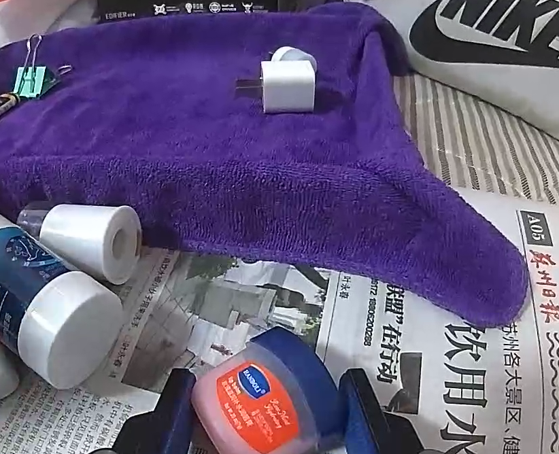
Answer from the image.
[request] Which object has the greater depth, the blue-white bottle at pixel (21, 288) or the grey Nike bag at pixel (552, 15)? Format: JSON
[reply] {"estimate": "grey Nike bag"}
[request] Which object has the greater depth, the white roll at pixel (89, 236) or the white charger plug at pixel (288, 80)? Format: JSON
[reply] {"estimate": "white charger plug"}
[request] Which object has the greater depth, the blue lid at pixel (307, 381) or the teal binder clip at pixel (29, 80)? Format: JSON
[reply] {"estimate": "teal binder clip"}
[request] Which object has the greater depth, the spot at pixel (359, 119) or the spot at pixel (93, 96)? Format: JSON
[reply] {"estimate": "spot at pixel (93, 96)"}
